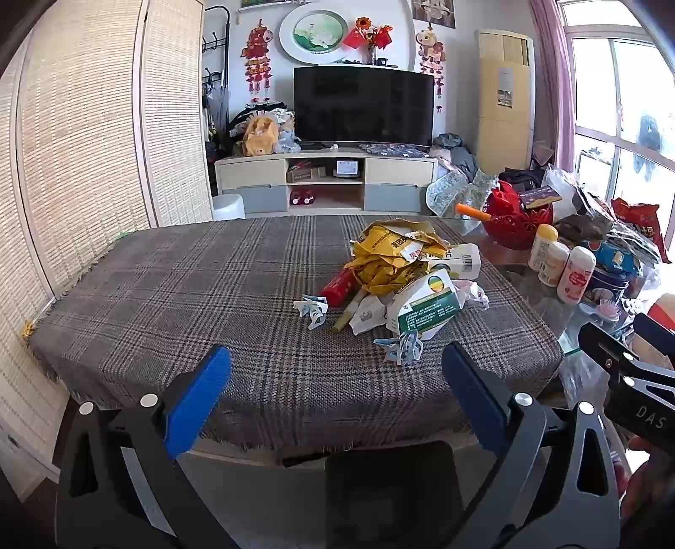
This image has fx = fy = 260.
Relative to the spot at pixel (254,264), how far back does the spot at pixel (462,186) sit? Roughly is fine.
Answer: It's 115 centimetres farther away.
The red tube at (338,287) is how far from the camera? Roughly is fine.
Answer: It's roughly 36 centimetres from the lens.
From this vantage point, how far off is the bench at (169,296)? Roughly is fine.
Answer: Roughly 38 centimetres.
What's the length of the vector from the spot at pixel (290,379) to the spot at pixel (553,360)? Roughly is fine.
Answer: Roughly 35 centimetres in a straight line.
